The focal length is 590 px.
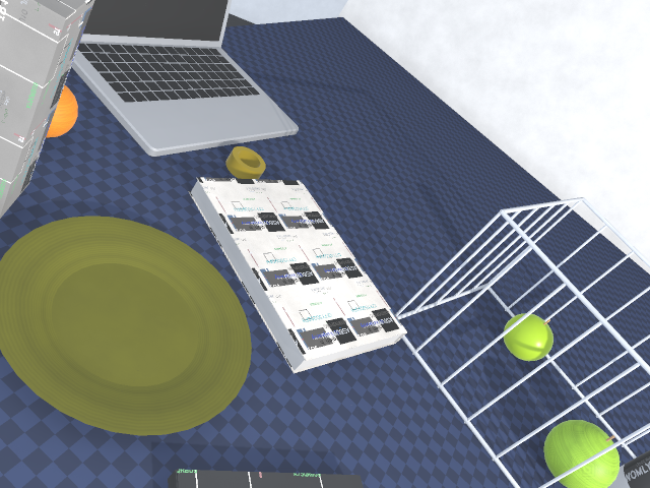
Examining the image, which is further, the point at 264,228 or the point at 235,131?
the point at 235,131

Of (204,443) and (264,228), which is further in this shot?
(264,228)

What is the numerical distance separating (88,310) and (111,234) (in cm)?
8.7

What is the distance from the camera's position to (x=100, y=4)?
72.7 centimetres

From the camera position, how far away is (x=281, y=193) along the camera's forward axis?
72.6 cm

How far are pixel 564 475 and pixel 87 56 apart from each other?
0.712 metres

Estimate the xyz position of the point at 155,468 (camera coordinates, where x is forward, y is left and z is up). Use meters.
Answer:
(0.422, 0.123, -0.163)

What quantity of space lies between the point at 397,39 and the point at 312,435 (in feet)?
3.893

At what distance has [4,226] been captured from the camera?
1.609 feet

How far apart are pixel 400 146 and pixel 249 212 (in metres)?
0.530

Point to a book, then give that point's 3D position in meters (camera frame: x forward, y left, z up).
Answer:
(296, 270), at (0.635, 0.032, -0.029)

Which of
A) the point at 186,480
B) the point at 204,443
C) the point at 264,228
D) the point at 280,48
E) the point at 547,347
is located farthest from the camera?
the point at 280,48

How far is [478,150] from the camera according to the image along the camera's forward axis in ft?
4.475

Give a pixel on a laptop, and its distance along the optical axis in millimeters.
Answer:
(174, 76), 797 millimeters

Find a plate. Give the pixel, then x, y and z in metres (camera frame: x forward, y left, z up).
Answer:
(120,325), at (0.483, 0.171, -0.068)

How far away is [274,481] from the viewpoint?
452 millimetres

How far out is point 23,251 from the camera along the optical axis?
0.466 m

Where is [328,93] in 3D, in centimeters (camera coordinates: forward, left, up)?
(110.2, -0.6, 28.3)

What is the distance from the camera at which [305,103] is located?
1011mm

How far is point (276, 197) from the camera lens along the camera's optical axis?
0.713m
